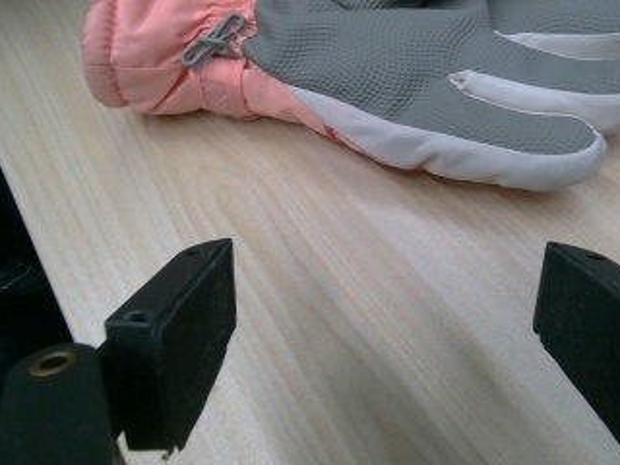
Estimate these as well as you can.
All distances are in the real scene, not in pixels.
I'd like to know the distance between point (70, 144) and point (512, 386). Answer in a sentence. The distance of point (70, 144) from point (512, 386) is about 20.2 centimeters.
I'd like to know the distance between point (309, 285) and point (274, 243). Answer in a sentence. The distance of point (309, 285) from point (274, 243) is about 2.2 centimeters.
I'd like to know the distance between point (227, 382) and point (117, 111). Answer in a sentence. The distance of point (227, 382) from point (117, 111) is about 13.8 centimeters.
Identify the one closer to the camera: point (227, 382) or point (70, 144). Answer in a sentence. Looking at point (227, 382) and point (70, 144), what sits nearer the lens is point (227, 382).
